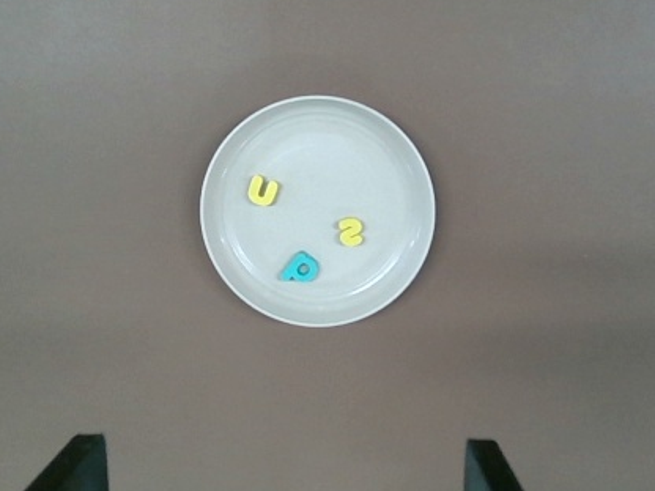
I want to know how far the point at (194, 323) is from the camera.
22.3 in

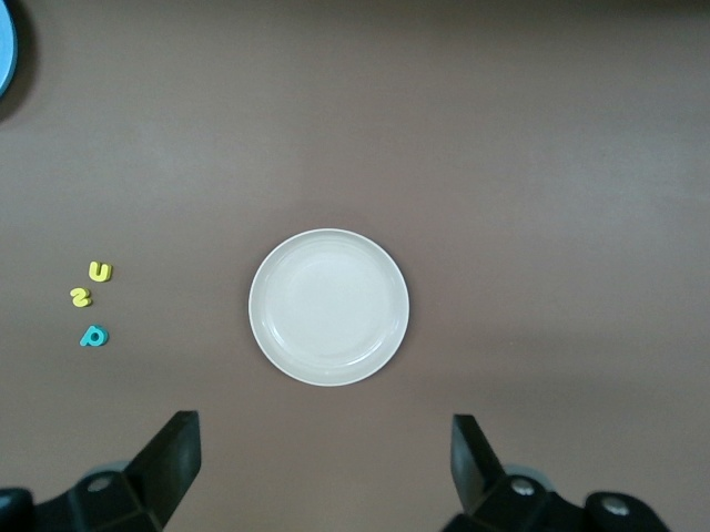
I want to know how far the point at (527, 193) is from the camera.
21.3 in

